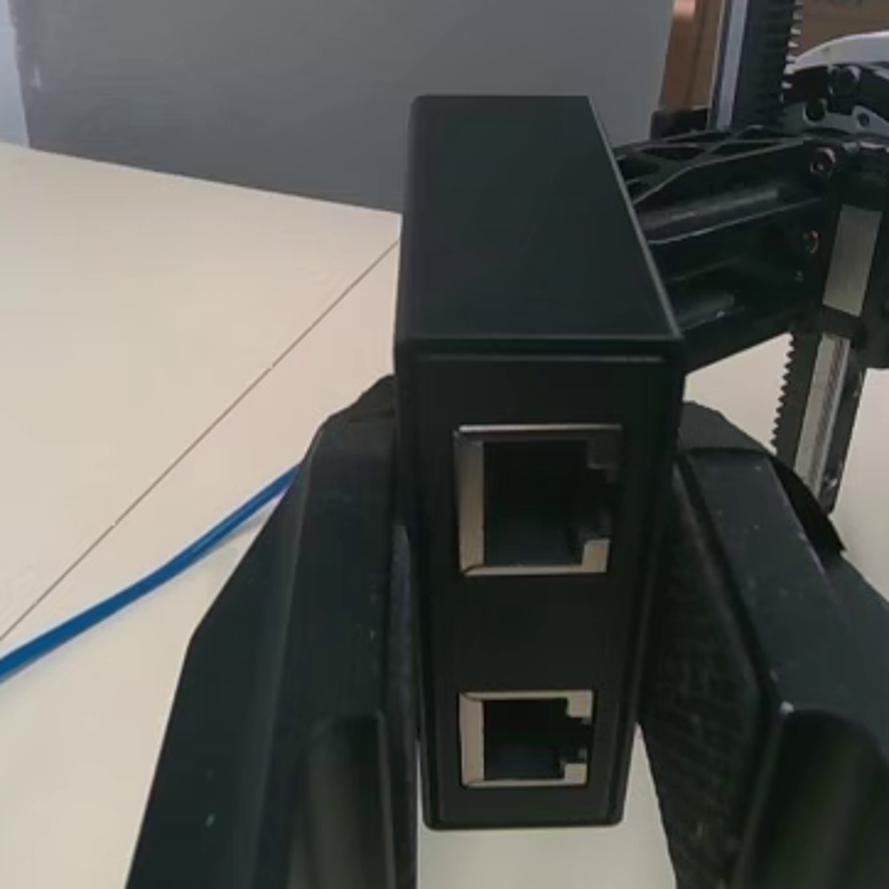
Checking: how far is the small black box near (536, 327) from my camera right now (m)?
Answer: 0.069 meters
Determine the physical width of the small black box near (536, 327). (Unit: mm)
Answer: 20 millimeters
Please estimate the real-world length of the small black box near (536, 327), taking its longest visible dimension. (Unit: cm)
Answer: 7.4 centimeters
